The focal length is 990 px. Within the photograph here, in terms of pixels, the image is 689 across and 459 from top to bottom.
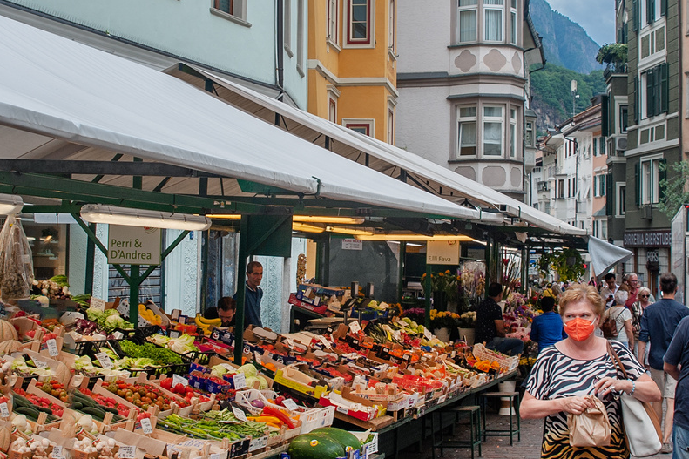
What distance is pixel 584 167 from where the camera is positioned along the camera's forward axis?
71924 millimetres

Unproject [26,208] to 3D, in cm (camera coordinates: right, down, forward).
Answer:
(-327, -21, 1056)

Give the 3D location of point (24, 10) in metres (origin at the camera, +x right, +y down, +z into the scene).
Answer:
(-3.82, -2.63, 12.33)

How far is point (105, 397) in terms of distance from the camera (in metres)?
6.83

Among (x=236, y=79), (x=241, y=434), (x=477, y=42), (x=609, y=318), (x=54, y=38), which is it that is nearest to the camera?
(x=241, y=434)

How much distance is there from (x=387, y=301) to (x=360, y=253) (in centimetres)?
169

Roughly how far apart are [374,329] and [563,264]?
1030cm

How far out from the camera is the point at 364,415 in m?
8.61

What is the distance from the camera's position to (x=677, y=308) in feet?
39.0

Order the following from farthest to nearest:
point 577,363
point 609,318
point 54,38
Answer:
point 609,318, point 54,38, point 577,363

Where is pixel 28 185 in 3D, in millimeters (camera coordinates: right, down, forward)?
(-2033, -287, 6612)

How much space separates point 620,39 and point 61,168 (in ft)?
154

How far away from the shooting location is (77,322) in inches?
338

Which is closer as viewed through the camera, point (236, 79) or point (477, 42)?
point (236, 79)

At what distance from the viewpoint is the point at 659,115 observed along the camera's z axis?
38972mm

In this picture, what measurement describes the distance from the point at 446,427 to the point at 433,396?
10.00 ft

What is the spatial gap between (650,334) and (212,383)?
6.50 m

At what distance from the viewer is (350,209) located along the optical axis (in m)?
9.88

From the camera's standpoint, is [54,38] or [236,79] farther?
[236,79]

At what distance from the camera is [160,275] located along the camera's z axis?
55.5ft

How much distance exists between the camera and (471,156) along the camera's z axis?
114 ft

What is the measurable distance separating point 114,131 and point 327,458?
3.08 meters

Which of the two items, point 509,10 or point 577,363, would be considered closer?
point 577,363
